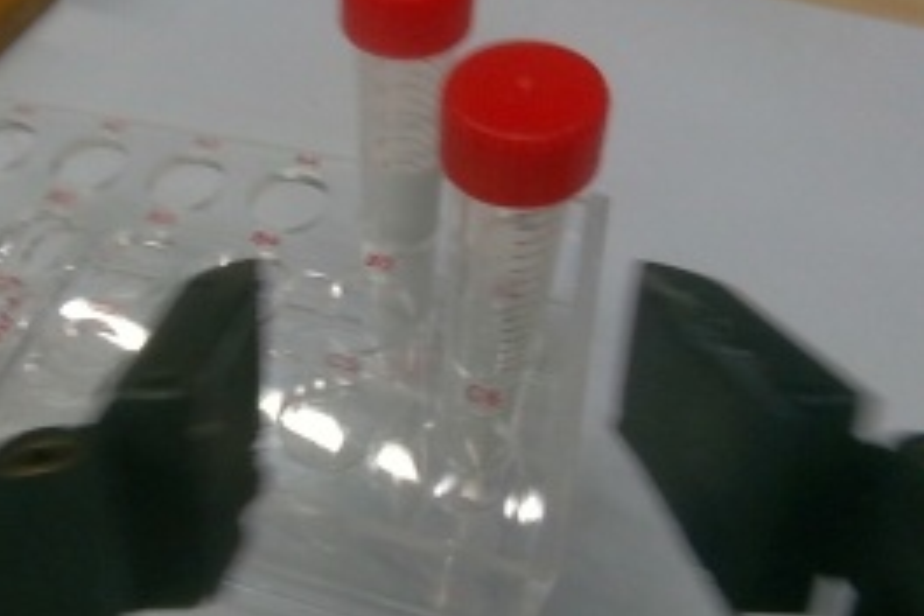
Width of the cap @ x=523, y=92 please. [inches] 0.7 in.
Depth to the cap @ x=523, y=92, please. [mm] 92 mm.
